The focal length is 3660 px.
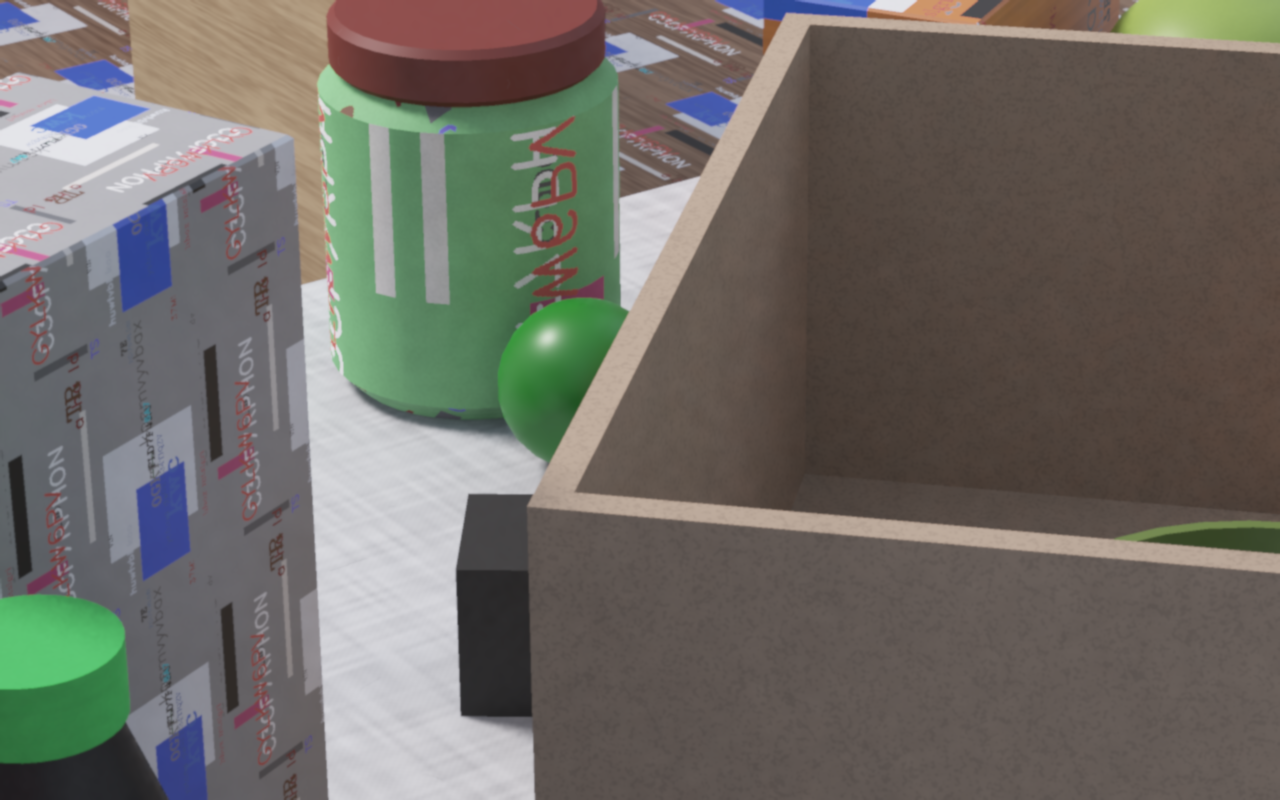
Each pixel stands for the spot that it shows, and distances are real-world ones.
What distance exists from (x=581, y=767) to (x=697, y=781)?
0.02m

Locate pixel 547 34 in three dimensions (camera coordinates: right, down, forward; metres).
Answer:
(-0.023, -0.090, 0.905)

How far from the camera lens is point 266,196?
2.088ft

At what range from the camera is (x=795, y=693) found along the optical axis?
2.084 ft

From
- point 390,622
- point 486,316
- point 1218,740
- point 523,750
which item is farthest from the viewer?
point 486,316

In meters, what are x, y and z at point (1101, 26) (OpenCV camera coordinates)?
(0.135, -0.109, 1.068)

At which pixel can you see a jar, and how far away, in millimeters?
[462, 187], 906 millimeters

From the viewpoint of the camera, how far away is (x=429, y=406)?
933mm

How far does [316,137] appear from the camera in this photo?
2.65 metres

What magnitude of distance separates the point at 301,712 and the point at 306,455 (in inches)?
2.02

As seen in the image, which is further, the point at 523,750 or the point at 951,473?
the point at 951,473

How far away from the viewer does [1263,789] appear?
2.047 feet

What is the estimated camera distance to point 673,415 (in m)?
0.72

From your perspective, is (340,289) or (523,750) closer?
(523,750)

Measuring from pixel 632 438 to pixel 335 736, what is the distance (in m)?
0.15

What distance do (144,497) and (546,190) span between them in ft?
0.99

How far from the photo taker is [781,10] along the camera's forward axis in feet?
3.26

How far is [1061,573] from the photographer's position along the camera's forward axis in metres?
0.61
